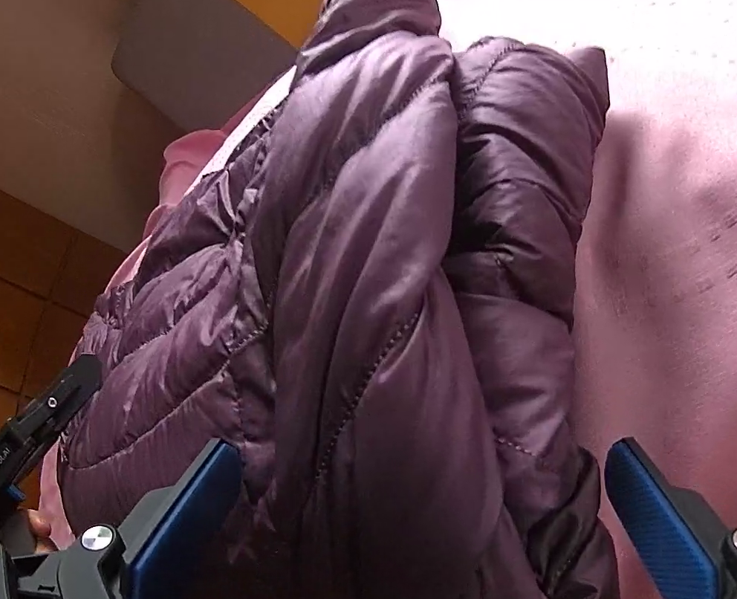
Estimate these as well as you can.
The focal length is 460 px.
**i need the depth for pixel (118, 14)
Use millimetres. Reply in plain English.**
Its depth is about 1034 millimetres.

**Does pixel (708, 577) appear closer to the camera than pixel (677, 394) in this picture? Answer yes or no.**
Yes.

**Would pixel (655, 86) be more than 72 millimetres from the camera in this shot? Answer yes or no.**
Yes.

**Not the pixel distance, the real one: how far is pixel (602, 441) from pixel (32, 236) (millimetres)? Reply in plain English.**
They're about 1916 millimetres apart.

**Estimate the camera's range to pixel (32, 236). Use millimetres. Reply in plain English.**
About 1409 millimetres.

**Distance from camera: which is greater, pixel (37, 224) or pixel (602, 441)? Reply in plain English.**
My answer is pixel (37, 224).

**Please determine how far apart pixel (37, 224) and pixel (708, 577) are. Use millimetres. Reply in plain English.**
Looks like 2004 millimetres.

